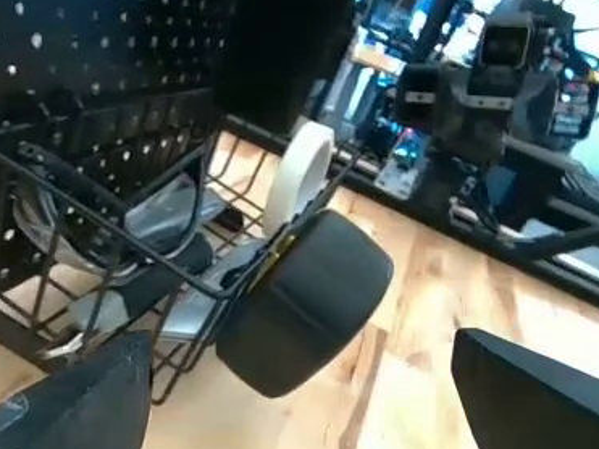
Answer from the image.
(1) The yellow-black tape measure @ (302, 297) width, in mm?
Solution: 49 mm.
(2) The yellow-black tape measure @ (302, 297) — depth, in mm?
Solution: 227 mm.
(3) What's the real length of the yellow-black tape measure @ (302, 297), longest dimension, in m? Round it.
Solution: 0.09 m.
